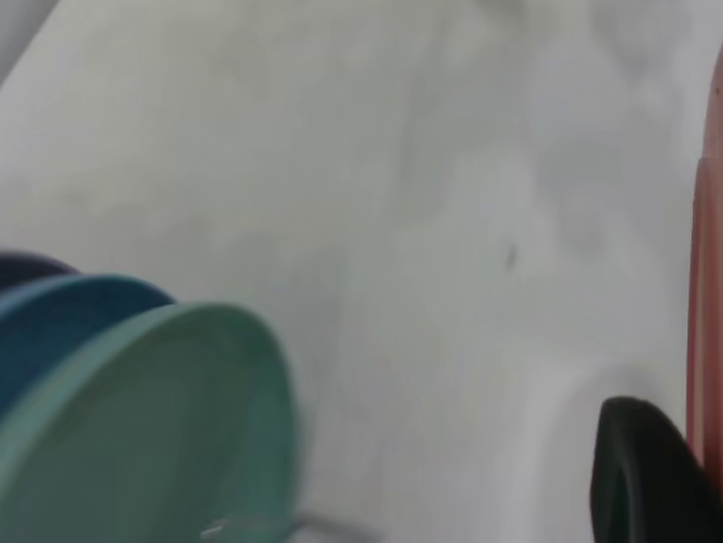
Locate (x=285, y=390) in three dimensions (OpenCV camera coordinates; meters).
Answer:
(-0.032, 0.050, 0.337)

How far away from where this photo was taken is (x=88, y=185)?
0.47m

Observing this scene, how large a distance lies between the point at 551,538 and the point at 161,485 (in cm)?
16.7

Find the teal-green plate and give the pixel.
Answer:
(120, 464)

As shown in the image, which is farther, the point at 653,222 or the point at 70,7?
the point at 70,7

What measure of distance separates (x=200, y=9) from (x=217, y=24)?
18 millimetres

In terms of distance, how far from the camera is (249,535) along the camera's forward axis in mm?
346

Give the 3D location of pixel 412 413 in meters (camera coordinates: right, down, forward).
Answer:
(0.025, 0.068, 0.384)

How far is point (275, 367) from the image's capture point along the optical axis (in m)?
0.33

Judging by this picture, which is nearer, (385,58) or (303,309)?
(303,309)

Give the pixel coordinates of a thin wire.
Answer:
[278,529]

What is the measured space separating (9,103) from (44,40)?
5.2cm

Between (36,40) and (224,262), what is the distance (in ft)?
0.71

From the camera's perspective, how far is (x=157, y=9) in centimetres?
52.7

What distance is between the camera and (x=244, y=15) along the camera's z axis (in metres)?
0.52

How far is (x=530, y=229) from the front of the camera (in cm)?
42.1

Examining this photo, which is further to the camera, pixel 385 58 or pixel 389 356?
pixel 385 58

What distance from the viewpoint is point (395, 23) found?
1.639ft

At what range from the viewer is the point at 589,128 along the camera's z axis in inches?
17.57
